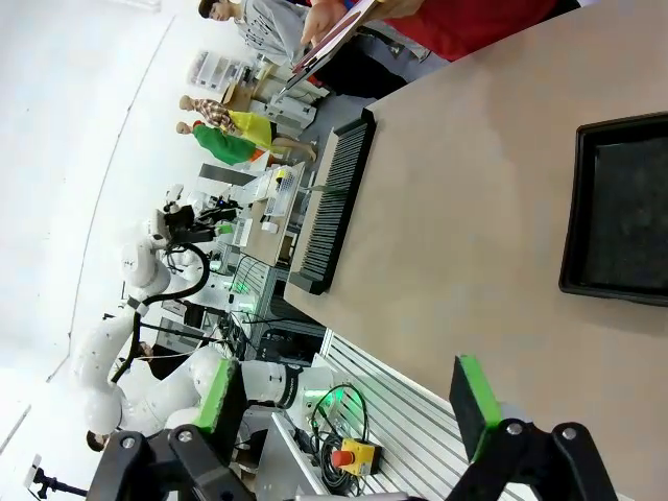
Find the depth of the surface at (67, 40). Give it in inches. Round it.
145

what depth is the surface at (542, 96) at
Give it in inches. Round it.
18

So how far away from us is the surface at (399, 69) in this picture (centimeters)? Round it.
298

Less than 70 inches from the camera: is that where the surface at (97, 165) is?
Nope.

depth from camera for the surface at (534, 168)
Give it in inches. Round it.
17

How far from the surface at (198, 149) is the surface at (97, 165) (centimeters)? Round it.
149

